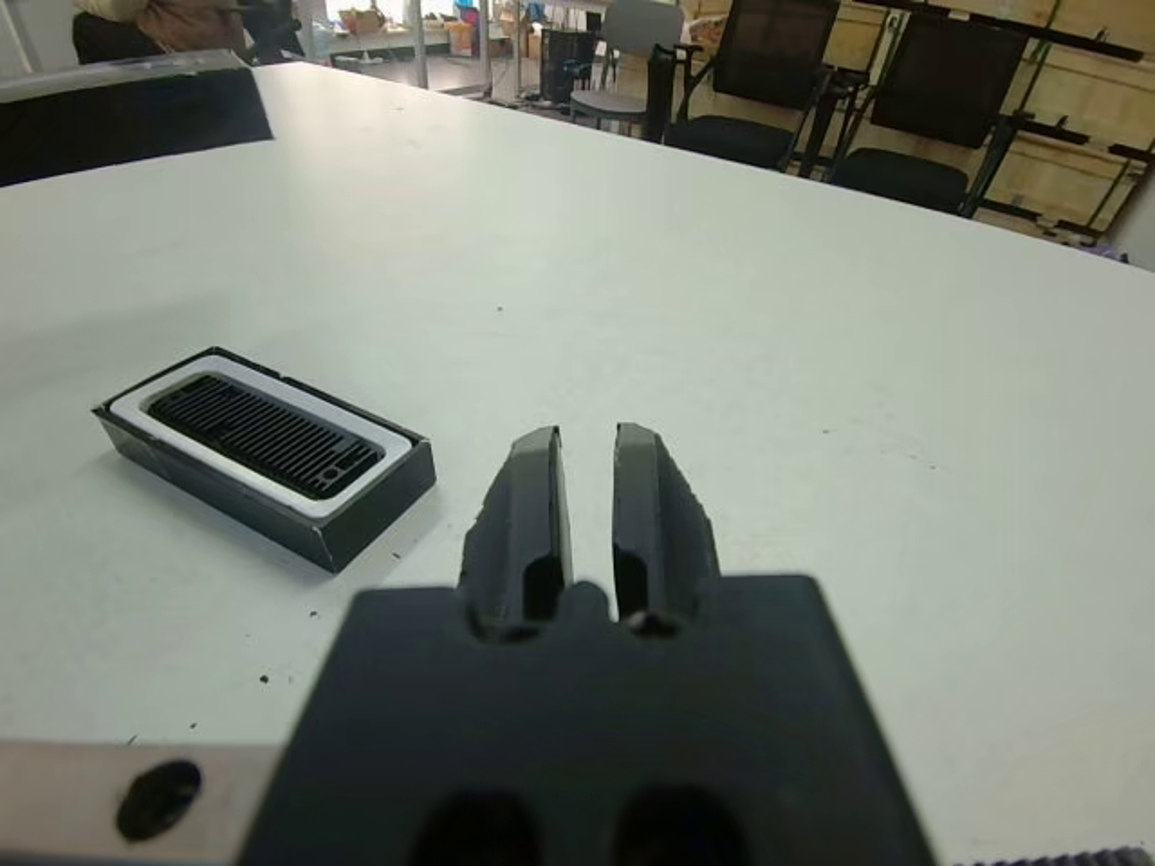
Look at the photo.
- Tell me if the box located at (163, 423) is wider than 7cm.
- No.
